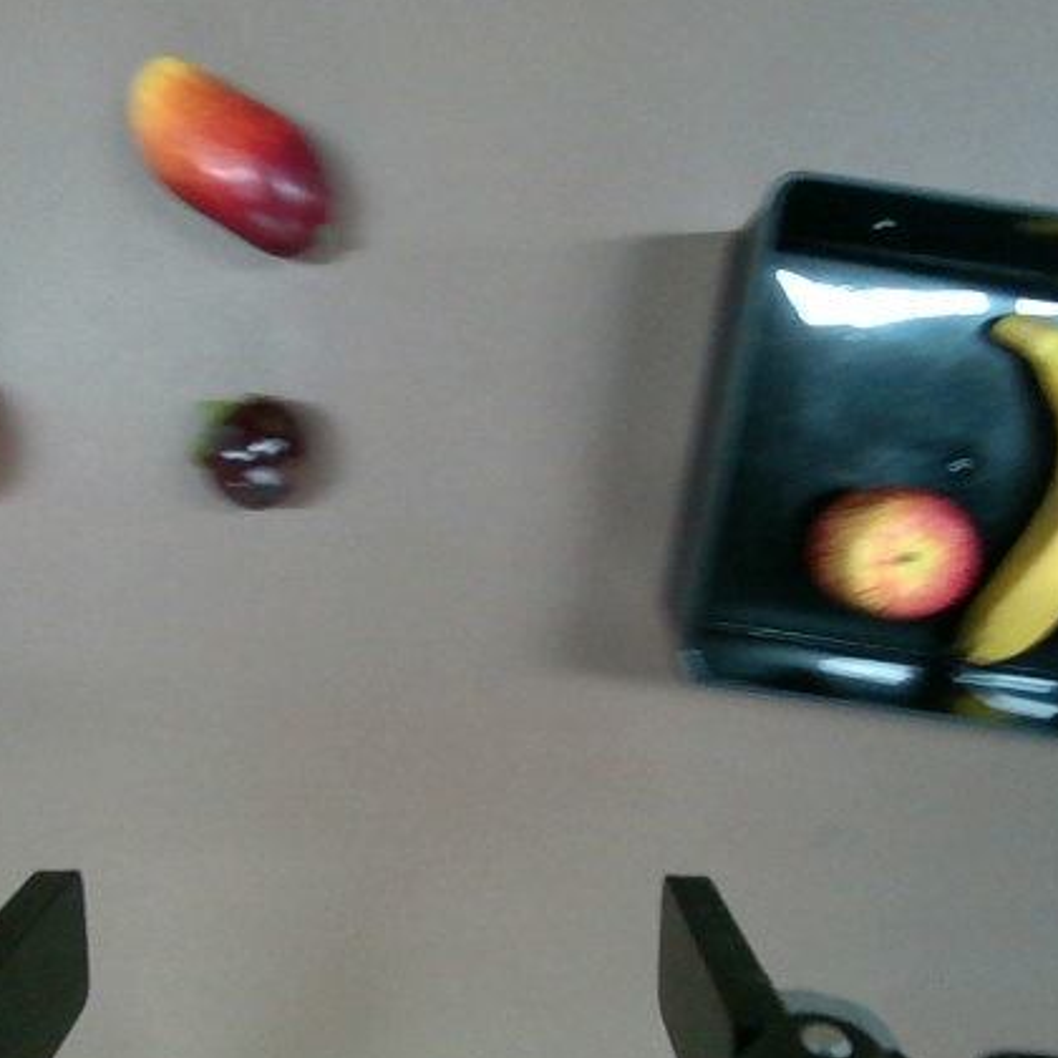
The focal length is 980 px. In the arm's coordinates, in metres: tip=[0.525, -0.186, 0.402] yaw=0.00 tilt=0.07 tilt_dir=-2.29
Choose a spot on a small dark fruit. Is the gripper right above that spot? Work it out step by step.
Small dark fruit: pixel (255, 444)
Going straight down, the gripper lands at: (449, 564)
Error right in the picture ≈ -0.099 m
Error up in the picture ≈ 0.073 m
Picture right, in the arm's axes = (cos(yaw), sin(yaw)) = (cos(0.00), sin(0.00)) = (1.000, 0.000)
Picture up, in the arm's axes = (-sin(yaw), cos(yaw)) = (0.000, 1.000)
Move = error right × picture right + error up × picture up = -0.099 × (1.000, 0.000) + 0.073 × (0.000, 1.000) = (-0.099, 0.073) m
New position = tip + move = (0.525, -0.186) + (-0.099, 0.073) = (0.426, -0.113) m
Length of the move = √((-0.099)² + 0.073²) = 0.123 m
Lined up (within 0.02 m)? 0.123 ≥ 0.02, so no
